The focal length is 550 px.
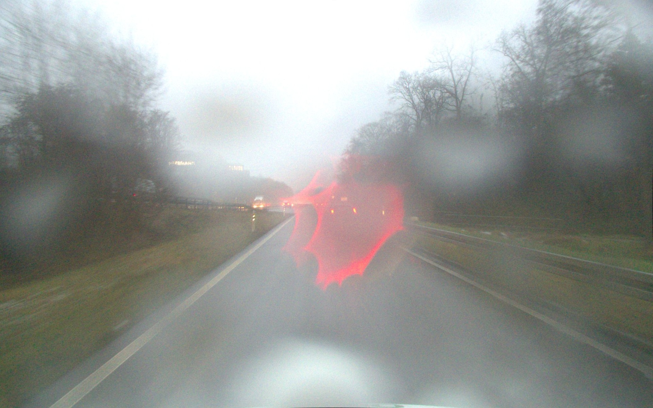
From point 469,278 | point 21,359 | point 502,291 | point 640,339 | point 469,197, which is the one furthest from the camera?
point 469,197

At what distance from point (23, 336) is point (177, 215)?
26887 mm

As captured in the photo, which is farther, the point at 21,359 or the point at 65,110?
the point at 65,110

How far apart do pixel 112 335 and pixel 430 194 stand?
38691 millimetres

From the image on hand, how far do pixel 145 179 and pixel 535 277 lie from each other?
17.5m

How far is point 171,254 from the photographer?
49.5 feet

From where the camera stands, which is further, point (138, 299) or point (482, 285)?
point (482, 285)

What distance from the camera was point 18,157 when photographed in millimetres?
15386

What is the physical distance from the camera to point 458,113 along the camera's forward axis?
66118 mm

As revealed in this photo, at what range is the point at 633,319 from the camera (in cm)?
676

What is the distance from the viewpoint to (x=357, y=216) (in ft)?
89.7

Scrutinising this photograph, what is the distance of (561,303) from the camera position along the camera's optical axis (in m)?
8.39

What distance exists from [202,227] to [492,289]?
79.5 feet

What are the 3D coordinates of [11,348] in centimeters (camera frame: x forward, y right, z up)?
(582, -340, -149)

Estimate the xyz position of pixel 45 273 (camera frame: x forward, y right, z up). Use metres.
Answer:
(13.77, -7.18, -1.73)

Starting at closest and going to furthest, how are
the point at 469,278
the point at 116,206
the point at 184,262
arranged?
the point at 469,278
the point at 184,262
the point at 116,206

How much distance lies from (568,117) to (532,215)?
6.32 metres

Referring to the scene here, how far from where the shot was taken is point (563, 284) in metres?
9.28

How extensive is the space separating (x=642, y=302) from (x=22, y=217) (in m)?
13.8

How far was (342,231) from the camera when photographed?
1078 inches

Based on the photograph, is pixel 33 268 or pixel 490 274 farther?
pixel 33 268

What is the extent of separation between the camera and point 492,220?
3765cm

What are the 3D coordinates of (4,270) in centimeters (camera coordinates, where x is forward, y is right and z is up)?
(1330, -793, -160)
